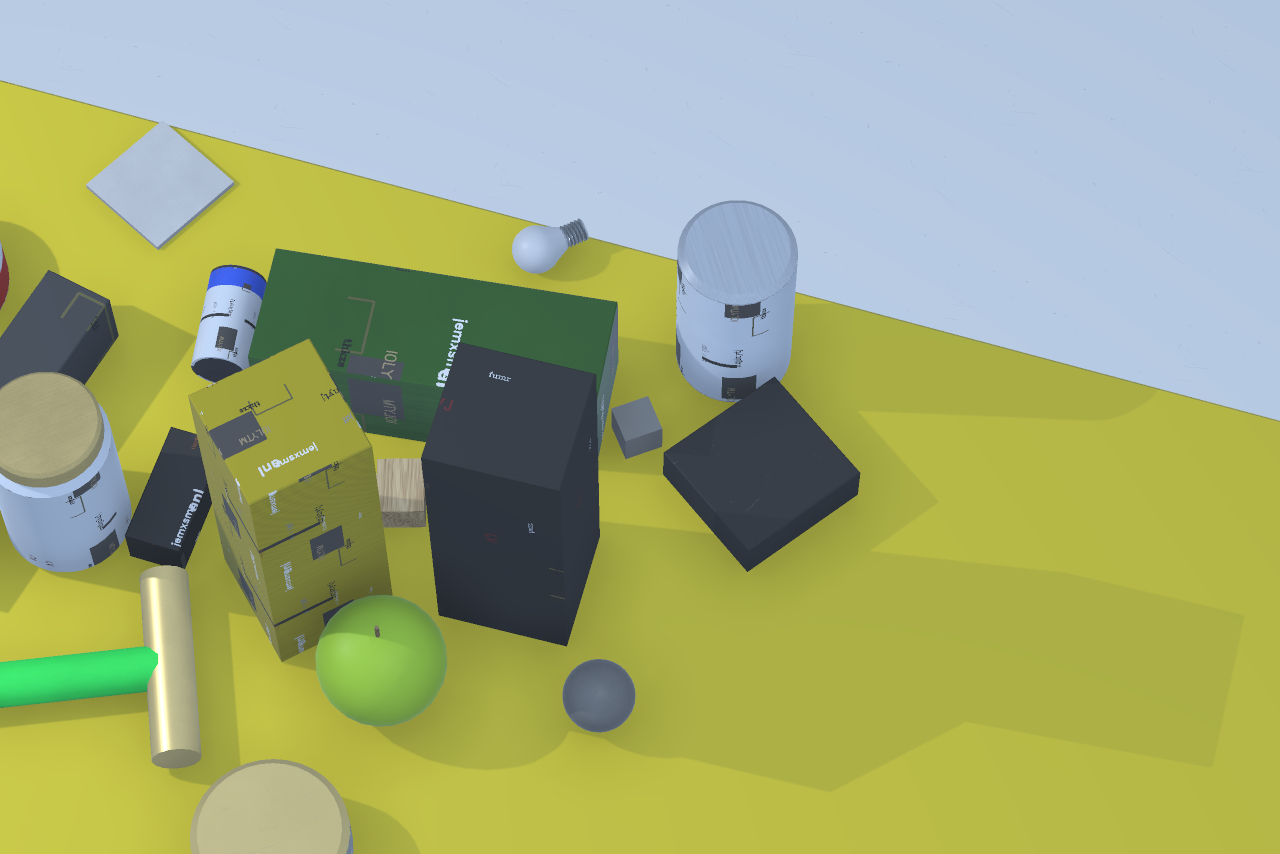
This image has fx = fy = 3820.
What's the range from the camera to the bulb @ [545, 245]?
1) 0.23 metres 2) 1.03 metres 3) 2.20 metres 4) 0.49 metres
3
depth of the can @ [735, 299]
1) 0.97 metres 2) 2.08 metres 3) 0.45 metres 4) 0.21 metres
2
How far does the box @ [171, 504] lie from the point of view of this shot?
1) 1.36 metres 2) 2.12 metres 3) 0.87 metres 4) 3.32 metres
2
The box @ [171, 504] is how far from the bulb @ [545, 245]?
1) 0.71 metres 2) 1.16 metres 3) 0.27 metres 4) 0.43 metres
3
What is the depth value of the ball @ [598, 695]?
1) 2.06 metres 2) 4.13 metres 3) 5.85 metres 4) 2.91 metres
1
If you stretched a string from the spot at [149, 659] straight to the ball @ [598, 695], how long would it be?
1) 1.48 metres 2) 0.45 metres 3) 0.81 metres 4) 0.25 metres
4
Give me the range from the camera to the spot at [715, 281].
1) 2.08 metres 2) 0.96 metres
1
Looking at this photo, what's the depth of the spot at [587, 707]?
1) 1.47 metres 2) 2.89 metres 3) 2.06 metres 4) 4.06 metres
3
